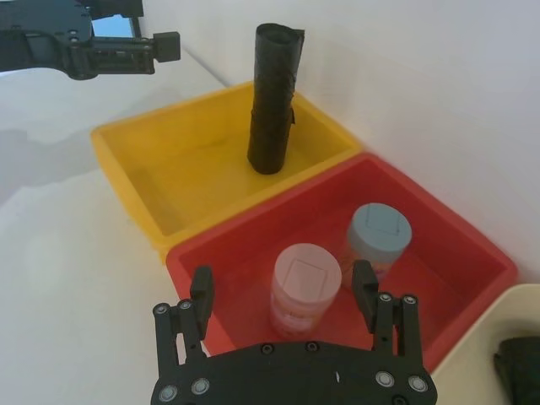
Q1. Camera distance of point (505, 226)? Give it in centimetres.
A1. Approximately 28.1 centimetres.

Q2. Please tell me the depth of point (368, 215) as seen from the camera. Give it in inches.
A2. It's about 10.8 inches away.

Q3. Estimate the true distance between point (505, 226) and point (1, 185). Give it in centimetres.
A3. That's roughly 51.2 centimetres.

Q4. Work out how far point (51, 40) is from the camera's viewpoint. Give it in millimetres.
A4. 204 millimetres or so.

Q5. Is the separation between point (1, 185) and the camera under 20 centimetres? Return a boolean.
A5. False

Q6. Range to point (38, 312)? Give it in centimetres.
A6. Roughly 28.7 centimetres from the viewpoint.

